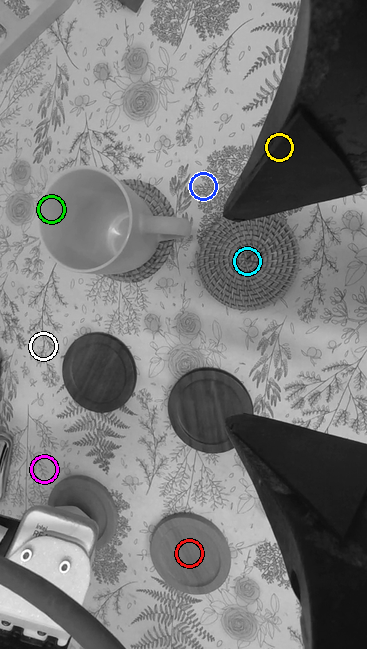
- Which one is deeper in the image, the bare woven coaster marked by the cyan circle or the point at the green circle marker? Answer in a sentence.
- For the point at the green circle marker versus the bare woven coaster marked by the cyan circle, the deeper object is the bare woven coaster marked by the cyan circle.
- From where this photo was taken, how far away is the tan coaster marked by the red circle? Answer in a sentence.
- The distance between the camera and the tan coaster marked by the red circle comes out to 38.0cm.
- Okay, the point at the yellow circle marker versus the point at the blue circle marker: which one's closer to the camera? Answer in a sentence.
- From the camera's viewpoint, the closer of the point at the yellow circle marker and the point at the blue circle marker is the point at the yellow circle marker.
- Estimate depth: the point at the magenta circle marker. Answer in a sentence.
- In this image, the depth of the point at the magenta circle marker is roughly 42.5cm.
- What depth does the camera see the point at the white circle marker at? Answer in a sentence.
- The depth of the point at the white circle marker is 41.0cm.
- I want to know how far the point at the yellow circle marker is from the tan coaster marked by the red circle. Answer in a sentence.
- As the crow flies, the point at the yellow circle marker to the tan coaster marked by the red circle is 41.7cm.
